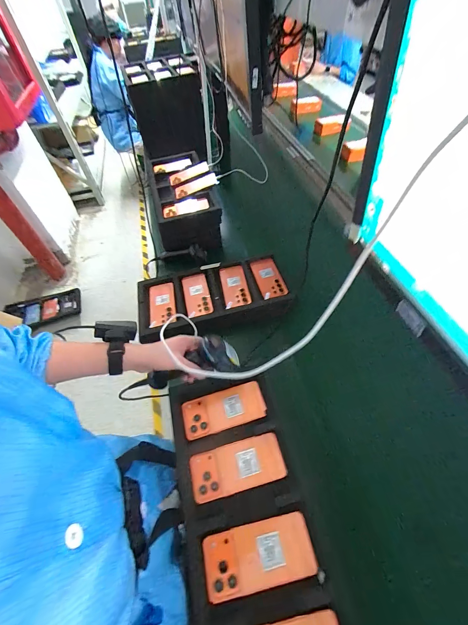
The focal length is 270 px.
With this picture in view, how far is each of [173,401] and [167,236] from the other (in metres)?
0.661

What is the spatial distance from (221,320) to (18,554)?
60.8 cm

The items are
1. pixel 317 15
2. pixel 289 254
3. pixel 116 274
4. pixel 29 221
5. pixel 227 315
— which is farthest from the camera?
pixel 116 274

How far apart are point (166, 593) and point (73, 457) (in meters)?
0.238

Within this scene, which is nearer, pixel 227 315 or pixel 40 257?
pixel 227 315

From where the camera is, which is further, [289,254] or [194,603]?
[289,254]

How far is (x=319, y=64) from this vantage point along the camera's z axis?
6.497 ft

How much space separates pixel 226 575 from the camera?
0.398 meters

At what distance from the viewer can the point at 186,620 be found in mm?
369

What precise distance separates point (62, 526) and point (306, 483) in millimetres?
355

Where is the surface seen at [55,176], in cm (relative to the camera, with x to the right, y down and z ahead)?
(-141.7, -107.9, 214.4)

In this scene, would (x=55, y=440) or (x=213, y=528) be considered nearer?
(x=55, y=440)

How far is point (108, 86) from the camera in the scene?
6.783 feet

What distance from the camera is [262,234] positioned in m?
1.236

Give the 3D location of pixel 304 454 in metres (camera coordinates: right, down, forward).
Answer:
(0.125, 0.250, 0.475)

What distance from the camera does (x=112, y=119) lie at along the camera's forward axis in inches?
89.48

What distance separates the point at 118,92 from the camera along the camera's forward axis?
202.7 cm

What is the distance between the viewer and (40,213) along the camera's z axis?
2.101 metres

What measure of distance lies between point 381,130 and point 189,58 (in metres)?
1.739

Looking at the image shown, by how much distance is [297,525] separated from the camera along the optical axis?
16.78 inches

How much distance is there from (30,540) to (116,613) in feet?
0.392

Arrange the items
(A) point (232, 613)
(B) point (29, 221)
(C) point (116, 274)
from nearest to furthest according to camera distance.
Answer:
(A) point (232, 613), (B) point (29, 221), (C) point (116, 274)

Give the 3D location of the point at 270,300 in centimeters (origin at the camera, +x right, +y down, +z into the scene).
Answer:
(11.0, -3.6, 80.5)
